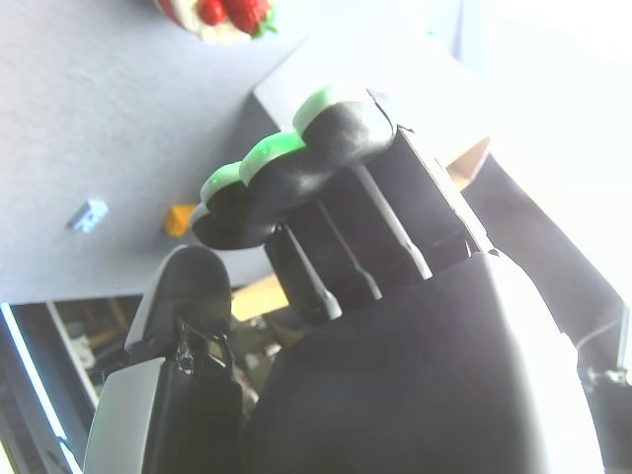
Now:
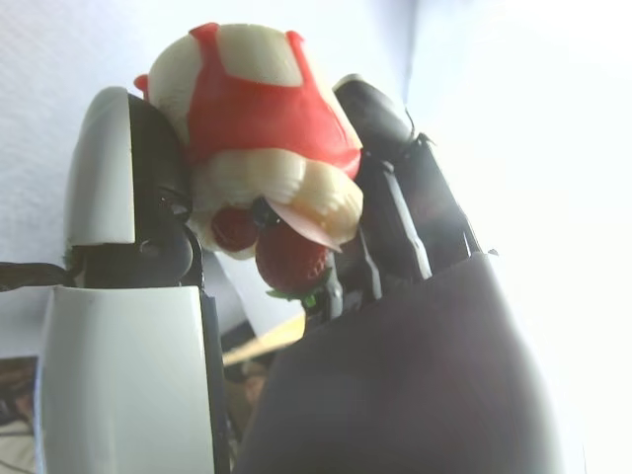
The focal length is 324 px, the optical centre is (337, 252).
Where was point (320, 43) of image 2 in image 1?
out of view
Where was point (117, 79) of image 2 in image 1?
out of view
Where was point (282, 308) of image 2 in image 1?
hidden
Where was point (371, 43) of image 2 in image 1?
out of view
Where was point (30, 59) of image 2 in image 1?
out of view
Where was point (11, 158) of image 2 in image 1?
[106, 57]
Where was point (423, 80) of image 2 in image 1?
out of view
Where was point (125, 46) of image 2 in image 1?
out of view
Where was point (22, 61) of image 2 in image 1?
out of view
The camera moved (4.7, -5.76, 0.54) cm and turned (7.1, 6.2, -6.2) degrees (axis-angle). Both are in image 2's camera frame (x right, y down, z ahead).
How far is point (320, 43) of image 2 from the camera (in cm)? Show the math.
In image 1: out of view, so can't triangulate
Depth ≈ 25.2 cm
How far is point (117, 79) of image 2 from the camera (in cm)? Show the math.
In image 1: out of view, so can't triangulate
Depth ≈ 19.3 cm
